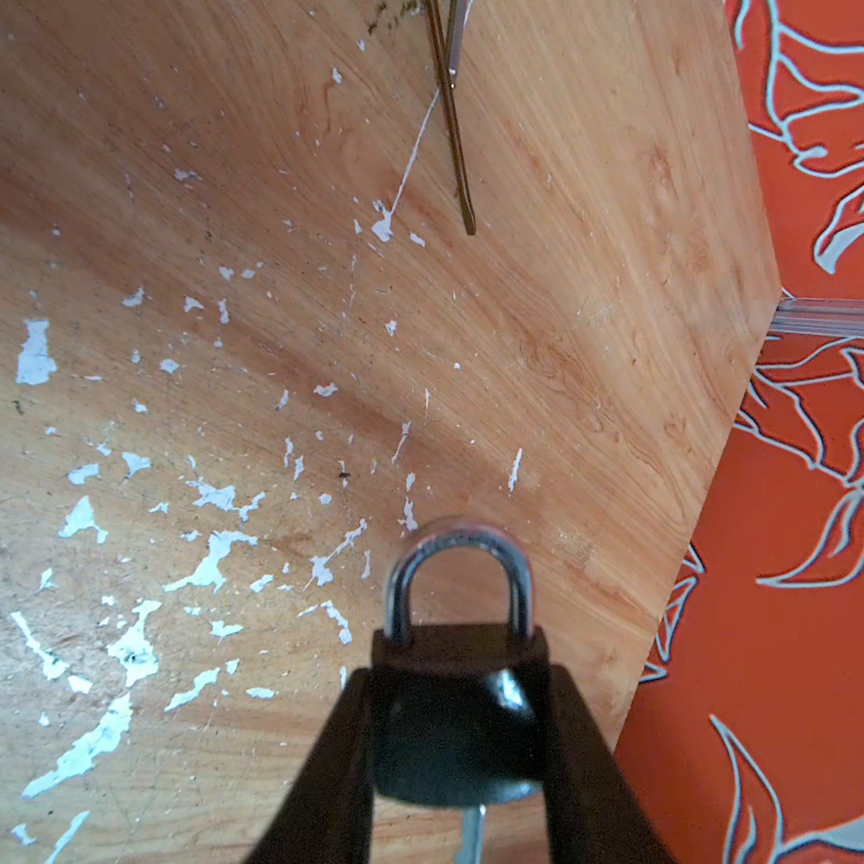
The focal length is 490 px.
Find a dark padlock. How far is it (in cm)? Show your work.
Position in the image: (459, 679)
Edge pixels: (372, 662), (548, 662)
Span in pixels = 548 - 372 = 176 px
Actual span: about 3.1 cm
Distance from the camera = focal length * actual span / span in pixels = 490 * 3.1 / 176 = 8.6 cm
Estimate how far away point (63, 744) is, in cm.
17.9
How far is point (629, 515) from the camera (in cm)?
46.9
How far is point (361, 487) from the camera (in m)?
0.250
